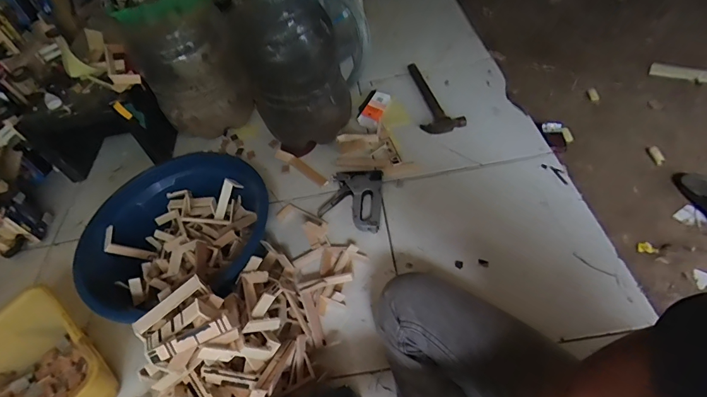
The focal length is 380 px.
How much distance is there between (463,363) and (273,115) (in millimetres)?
662

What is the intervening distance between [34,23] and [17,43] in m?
0.13

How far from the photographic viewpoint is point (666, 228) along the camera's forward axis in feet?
2.70

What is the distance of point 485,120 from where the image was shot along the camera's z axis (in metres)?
0.94

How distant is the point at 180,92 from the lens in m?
0.88

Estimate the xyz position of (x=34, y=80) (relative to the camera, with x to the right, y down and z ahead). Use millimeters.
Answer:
(-836, -308, 995)

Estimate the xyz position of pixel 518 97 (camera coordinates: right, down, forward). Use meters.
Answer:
(0.537, -0.329, 1.235)

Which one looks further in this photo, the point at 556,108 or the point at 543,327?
the point at 556,108

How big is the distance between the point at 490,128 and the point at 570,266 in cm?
39.5

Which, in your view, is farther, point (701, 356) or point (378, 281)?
point (378, 281)

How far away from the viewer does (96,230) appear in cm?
72.7

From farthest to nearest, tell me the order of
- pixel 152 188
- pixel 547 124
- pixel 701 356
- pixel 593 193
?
pixel 547 124 > pixel 593 193 > pixel 152 188 > pixel 701 356

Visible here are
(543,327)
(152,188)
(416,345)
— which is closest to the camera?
(416,345)

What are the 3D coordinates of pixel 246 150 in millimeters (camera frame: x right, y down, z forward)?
(-280, -125, 993)

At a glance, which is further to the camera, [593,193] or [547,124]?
[547,124]

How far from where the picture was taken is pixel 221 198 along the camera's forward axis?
0.80 m

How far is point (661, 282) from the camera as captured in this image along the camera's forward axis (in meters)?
0.73

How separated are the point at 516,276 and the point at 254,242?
484 mm

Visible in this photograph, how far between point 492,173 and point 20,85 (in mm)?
1173

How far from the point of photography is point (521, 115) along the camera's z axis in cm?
89.8

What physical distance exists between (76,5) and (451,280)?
135.6cm

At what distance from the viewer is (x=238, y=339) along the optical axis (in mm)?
523

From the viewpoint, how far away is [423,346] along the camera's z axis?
522mm
